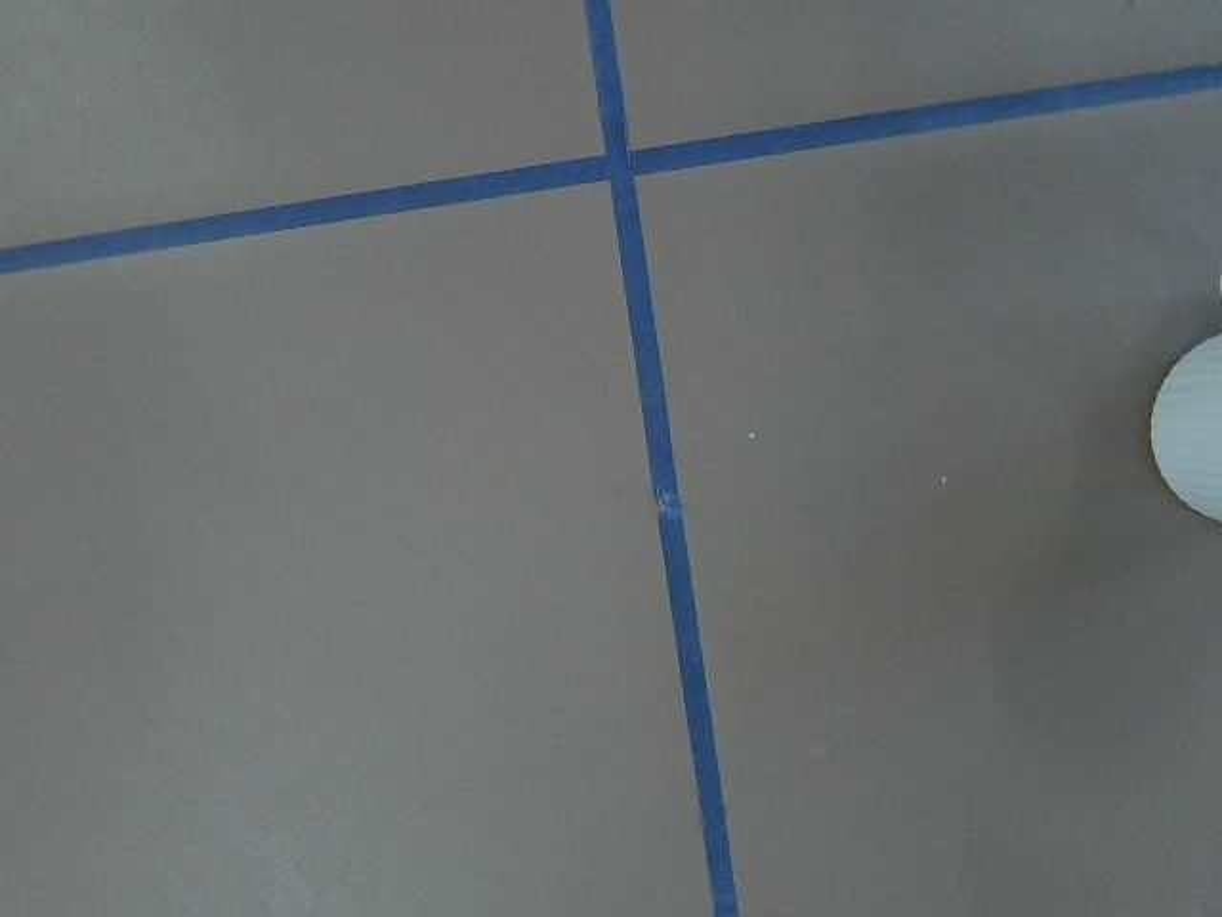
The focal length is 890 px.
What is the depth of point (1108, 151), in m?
0.349
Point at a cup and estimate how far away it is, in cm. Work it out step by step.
Pixel: (1192, 428)
Edge pixels: (1185, 354), (1185, 503)
Size in pixels = 503 - 354 = 149 px
Physical size: about 5.9 cm
Depth = focal length * physical size / size in pixels = 890 * 5.9 / 149 = 35.2 cm
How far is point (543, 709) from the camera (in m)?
0.365
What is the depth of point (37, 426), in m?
0.360
